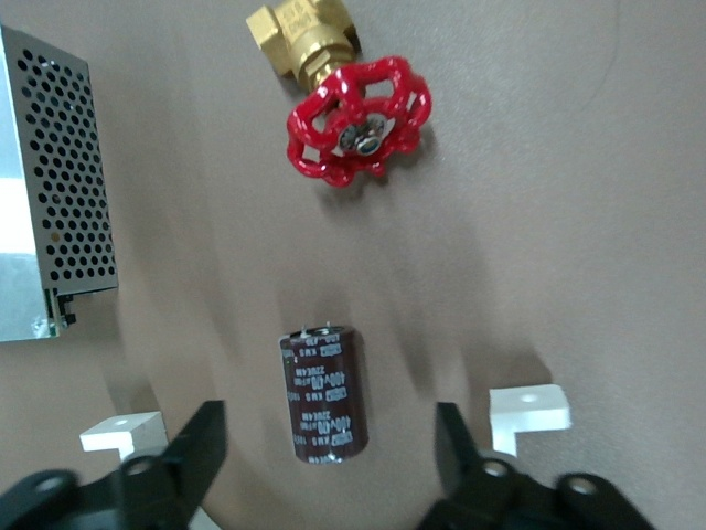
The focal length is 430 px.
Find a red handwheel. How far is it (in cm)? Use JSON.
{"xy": [360, 120], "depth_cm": 12.7}
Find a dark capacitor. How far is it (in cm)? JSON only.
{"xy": [321, 392], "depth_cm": 15.4}
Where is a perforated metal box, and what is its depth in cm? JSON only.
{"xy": [56, 210], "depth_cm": 17.7}
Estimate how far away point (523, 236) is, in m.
0.159
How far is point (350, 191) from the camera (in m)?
0.173
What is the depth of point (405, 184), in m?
0.168
